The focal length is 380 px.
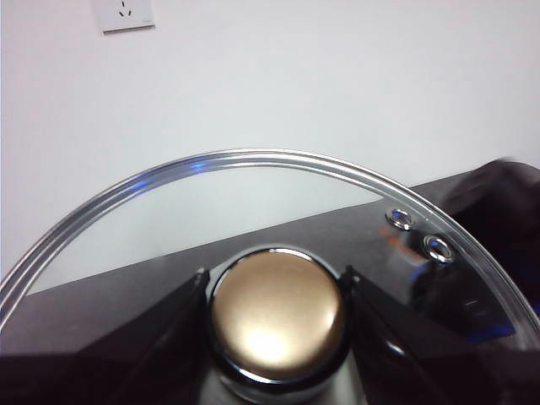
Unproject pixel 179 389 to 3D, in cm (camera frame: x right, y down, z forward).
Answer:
(-2.5, 4.7, 9.8)

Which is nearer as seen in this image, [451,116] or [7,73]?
[7,73]

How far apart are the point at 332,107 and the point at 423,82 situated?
0.231 metres

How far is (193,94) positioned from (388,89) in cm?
43.5

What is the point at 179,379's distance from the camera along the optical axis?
98 mm

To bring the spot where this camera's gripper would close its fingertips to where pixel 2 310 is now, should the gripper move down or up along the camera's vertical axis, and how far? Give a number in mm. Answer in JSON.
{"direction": "down", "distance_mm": 20}

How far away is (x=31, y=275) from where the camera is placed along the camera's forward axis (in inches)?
6.97

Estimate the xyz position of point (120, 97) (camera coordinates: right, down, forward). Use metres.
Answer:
(-0.282, -0.191, 0.695)

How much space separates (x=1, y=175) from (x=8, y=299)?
64.4cm

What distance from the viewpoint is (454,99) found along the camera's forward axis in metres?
0.936

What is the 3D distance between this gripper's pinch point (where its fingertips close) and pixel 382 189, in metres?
0.109

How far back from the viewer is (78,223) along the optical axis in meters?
0.189

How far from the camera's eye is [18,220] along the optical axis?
72.5 centimetres

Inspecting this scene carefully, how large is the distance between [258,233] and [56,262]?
1.407ft

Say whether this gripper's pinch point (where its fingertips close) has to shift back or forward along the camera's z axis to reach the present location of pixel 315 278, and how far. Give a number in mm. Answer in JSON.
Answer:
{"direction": "back", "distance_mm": 28}

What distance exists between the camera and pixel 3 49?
0.612 metres

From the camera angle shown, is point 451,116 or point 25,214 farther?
point 451,116

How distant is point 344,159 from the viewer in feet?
2.976

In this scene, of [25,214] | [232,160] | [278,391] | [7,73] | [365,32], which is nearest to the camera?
[278,391]

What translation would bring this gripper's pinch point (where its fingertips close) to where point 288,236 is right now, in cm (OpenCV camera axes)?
(2.9, 5.1, 75.3)

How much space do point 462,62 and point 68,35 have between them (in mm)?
819

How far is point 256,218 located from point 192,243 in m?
0.159

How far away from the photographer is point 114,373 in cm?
6.8

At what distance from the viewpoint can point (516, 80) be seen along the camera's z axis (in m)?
0.966

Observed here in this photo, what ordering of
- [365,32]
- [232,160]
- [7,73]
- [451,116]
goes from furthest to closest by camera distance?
[451,116] > [365,32] > [7,73] > [232,160]

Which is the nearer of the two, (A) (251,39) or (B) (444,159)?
(A) (251,39)

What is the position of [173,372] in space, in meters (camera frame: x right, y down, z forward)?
(-0.025, 0.041, 0.094)
